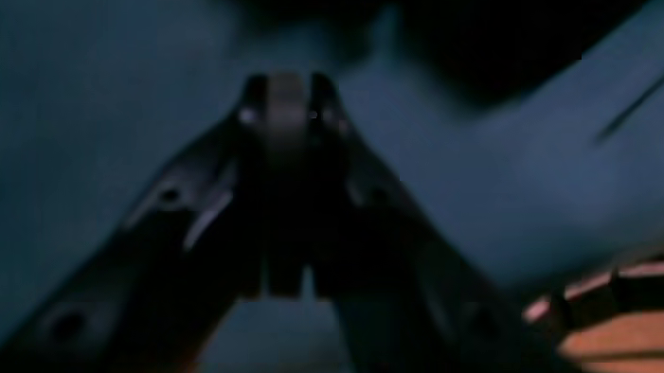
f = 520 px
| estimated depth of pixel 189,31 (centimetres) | 24.4 |
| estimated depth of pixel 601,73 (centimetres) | 27.8 |
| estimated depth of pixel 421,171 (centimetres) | 25.1 |
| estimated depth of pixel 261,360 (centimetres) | 22.3 |
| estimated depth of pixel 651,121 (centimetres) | 27.7 |
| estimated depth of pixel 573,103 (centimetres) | 27.2 |
